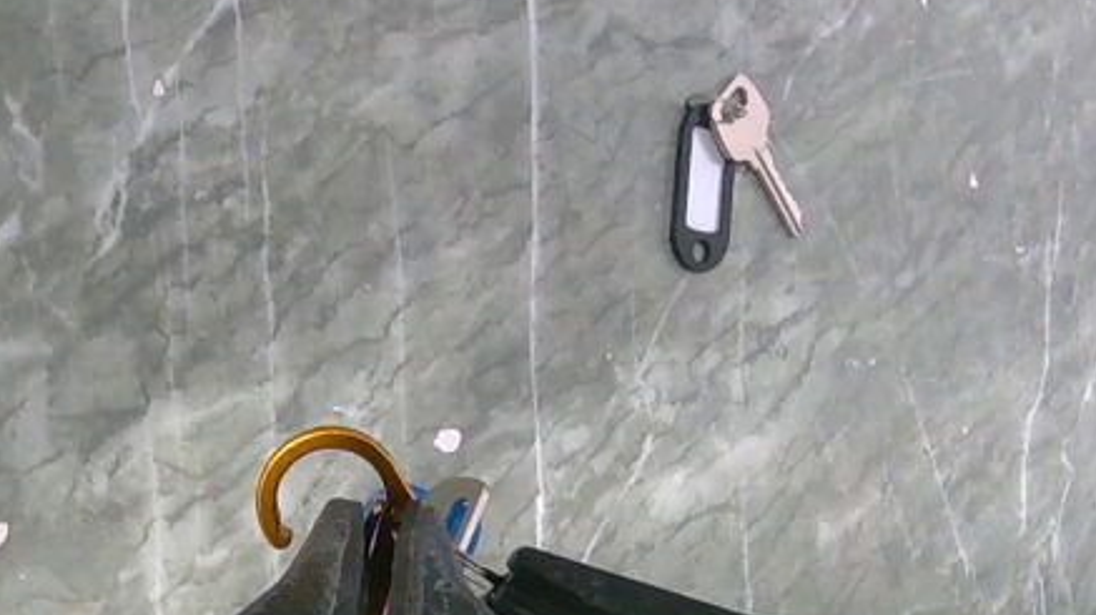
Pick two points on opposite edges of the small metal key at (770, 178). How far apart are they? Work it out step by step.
Real span: about 5.2 cm
Opposite edges: (725, 88), (798, 234)
Apparent span = sqrt((798 - 725)^2 + (234 - 88)^2) = 163 px
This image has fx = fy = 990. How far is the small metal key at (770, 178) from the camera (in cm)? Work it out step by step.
Depth = focal length * real span / apparent span = 990 * 5.2 / 163 = 31.6 cm
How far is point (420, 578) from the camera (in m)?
0.11
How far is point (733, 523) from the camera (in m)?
0.30
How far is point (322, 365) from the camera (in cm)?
24.1
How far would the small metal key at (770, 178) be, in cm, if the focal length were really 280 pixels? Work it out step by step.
Depth = focal length * real span / apparent span = 280 * 5.2 / 163 = 8.9 cm
